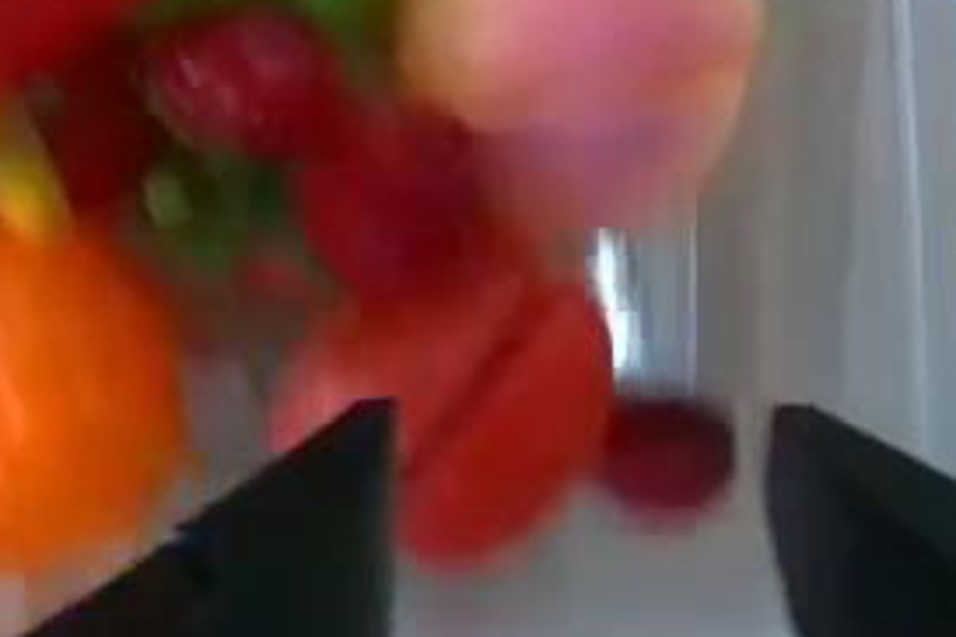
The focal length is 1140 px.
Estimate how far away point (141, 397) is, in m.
0.15
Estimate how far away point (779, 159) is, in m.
0.19
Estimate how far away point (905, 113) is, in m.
0.20
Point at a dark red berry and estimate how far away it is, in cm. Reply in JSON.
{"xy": [670, 439], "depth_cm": 17.1}
